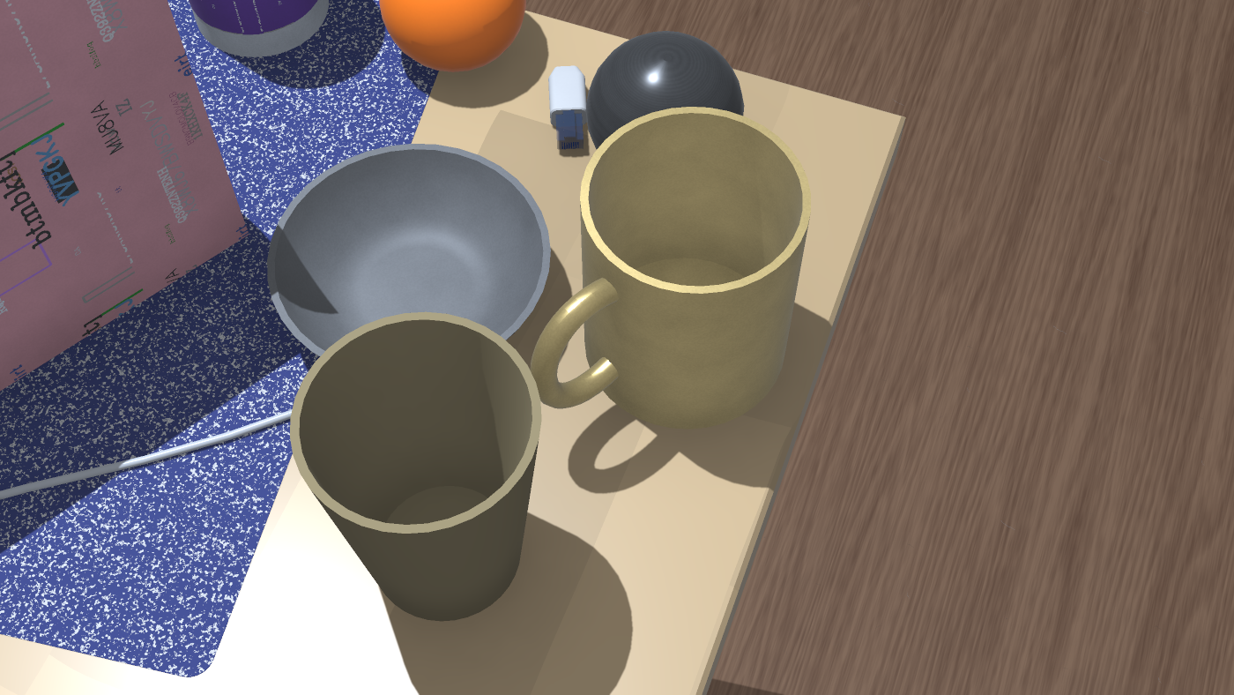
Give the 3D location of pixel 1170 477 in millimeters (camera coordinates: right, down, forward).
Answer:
(590, 139, 1661)

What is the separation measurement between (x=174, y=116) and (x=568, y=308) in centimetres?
17.1

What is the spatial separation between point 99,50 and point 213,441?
0.16m

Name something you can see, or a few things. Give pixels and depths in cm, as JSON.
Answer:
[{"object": "mug", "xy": [684, 231], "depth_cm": 63.9}, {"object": "bowl", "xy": [407, 244], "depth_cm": 65.9}]

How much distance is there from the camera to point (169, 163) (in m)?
0.60

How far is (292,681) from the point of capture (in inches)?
22.23

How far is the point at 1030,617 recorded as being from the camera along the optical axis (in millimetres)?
1579

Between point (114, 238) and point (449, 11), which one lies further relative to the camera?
point (449, 11)

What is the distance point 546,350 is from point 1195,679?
1.21 metres

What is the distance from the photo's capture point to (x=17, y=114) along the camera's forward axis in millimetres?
533

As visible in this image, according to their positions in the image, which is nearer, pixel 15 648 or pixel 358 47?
pixel 15 648

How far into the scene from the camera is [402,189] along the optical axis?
65.8 centimetres

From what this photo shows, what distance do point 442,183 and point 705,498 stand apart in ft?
0.58

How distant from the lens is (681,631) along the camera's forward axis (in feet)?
1.89

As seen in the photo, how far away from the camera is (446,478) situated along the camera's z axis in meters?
0.60

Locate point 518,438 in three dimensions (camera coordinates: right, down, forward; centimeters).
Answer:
(-3.4, 3.2, 53.9)

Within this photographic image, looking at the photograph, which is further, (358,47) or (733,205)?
(358,47)

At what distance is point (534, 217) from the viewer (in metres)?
0.63
